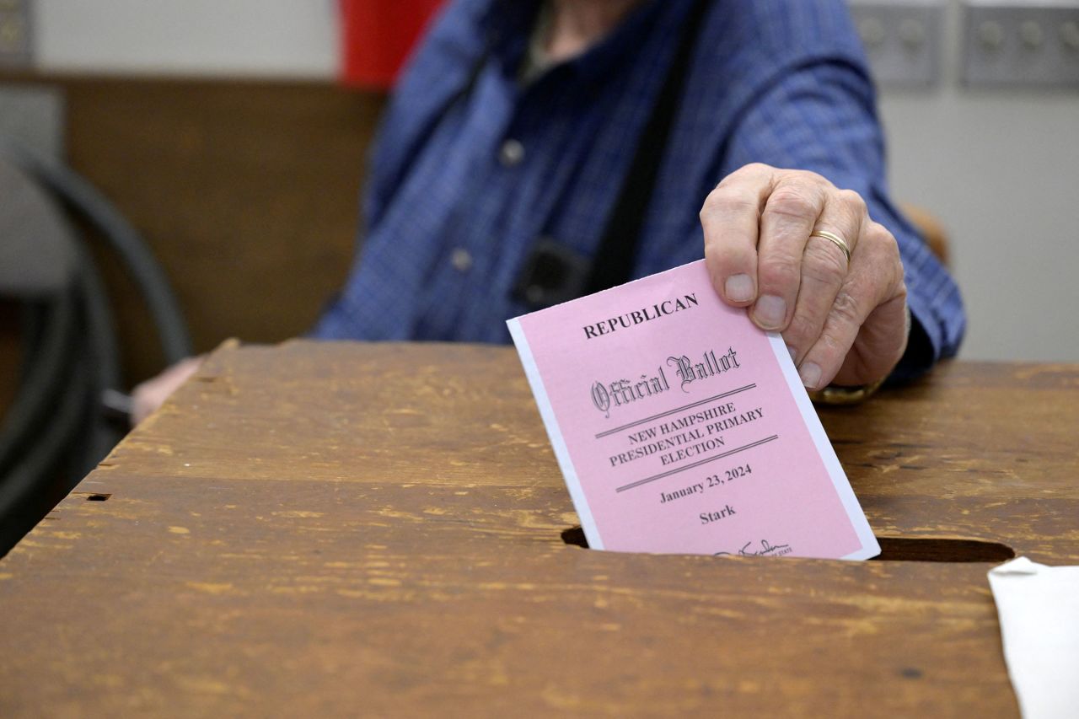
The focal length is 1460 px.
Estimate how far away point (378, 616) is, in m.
0.533
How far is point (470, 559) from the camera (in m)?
0.571
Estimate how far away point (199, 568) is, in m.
0.562
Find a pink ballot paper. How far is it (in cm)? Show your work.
Pixel: (685, 426)
Edge pixels: (533, 312), (863, 558)
Size in the image = √((863 - 533)² + (558 - 312)²) = 412 px
True size ≈ 16.3 cm
Depth = focal length × true size / size in the image = 1460 × 16.3 / 412 = 57.8 cm
